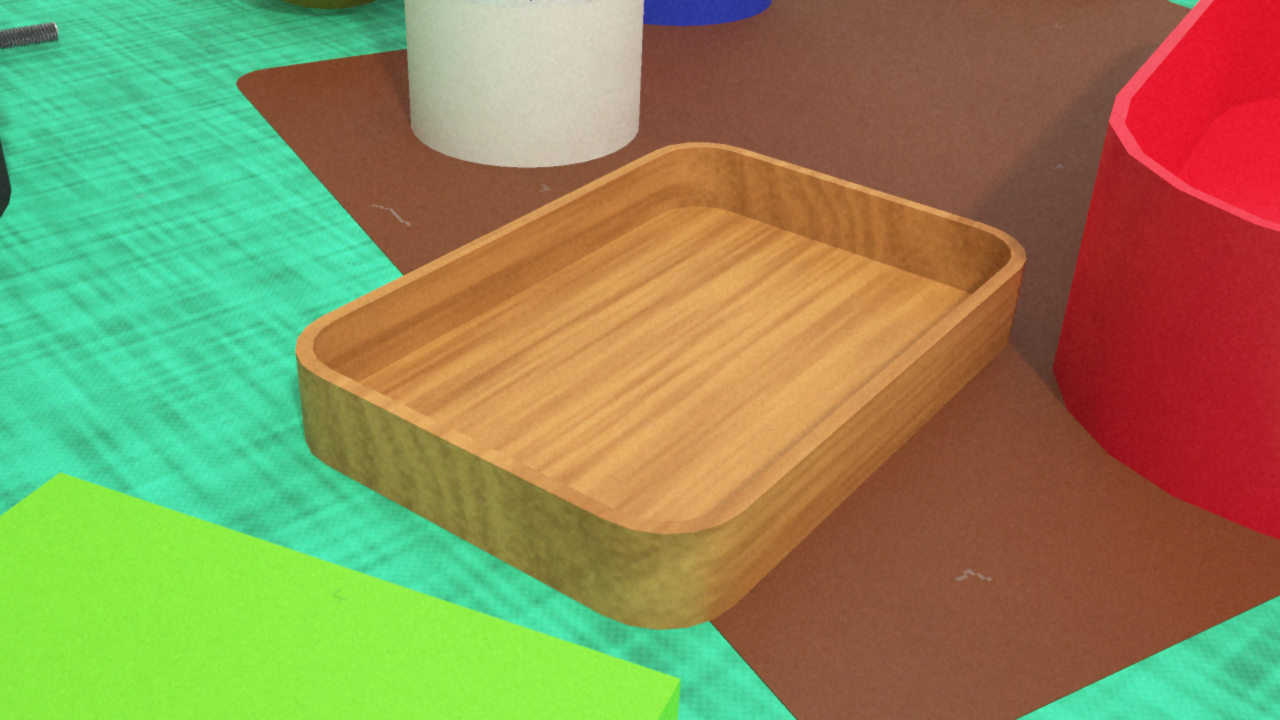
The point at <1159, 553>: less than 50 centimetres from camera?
Yes

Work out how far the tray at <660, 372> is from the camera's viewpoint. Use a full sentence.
The tray at <660, 372> appears at a camera distance of 25.2 centimetres.

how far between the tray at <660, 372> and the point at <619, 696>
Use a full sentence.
The 3D distance between the tray at <660, 372> and the point at <619, 696> comes to 12.8 centimetres.

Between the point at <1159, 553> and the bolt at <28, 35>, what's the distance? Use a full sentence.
The estimated distance from the bolt at <28, 35> to the point at <1159, 553> is 33.0 centimetres.

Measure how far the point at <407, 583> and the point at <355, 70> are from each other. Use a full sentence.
The Euclidean distance from the point at <407, 583> to the point at <355, 70> measures 22.4 centimetres.

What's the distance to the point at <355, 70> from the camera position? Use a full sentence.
Looking through the camera, the point at <355, 70> is about 39.1 centimetres away.

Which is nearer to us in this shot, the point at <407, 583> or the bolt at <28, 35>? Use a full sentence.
In the comparison between the point at <407, 583> and the bolt at <28, 35>, the closer to the camera is the point at <407, 583>.

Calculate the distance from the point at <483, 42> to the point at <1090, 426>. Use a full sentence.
Measured point to point, the point at <483, 42> and the point at <1090, 426> are 16.4 centimetres apart.

